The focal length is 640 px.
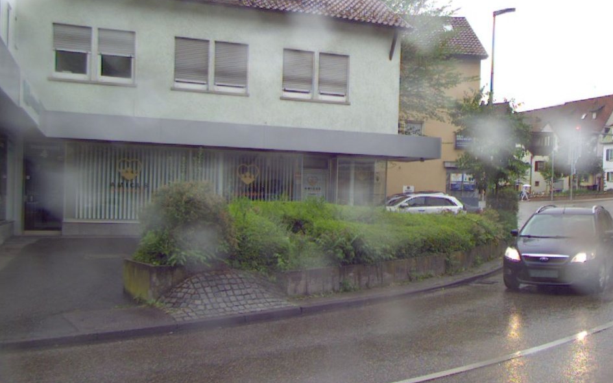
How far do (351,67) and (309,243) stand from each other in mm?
10011

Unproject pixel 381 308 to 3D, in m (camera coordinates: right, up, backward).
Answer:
(1.39, -2.09, -11.74)

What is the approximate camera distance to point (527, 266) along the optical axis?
1172cm

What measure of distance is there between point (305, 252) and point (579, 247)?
16.5 ft

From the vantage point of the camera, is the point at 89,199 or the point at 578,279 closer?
the point at 578,279

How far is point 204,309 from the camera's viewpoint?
9160mm

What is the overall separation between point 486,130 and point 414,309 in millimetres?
8585

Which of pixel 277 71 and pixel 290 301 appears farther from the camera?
pixel 277 71

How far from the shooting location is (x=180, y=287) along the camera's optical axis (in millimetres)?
9238

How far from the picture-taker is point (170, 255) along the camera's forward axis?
30.7 ft

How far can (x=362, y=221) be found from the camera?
12598 millimetres

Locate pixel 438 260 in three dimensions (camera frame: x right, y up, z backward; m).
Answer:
(2.84, -1.43, -13.55)

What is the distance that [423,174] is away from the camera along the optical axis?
34.0 metres

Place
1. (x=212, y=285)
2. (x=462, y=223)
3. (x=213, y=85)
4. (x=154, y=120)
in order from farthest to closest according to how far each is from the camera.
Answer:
(x=213, y=85), (x=154, y=120), (x=462, y=223), (x=212, y=285)

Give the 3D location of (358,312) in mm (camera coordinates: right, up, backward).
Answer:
(924, -2071, -11246)

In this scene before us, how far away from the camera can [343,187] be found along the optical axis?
948 inches

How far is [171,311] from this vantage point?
29.3 ft

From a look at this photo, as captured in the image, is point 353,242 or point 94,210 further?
point 94,210

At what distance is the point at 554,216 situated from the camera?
11551mm

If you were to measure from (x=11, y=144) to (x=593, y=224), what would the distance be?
14503 mm

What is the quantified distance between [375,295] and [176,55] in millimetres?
11000

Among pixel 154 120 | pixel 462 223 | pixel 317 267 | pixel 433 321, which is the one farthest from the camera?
pixel 154 120

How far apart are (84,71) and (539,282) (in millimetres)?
13330
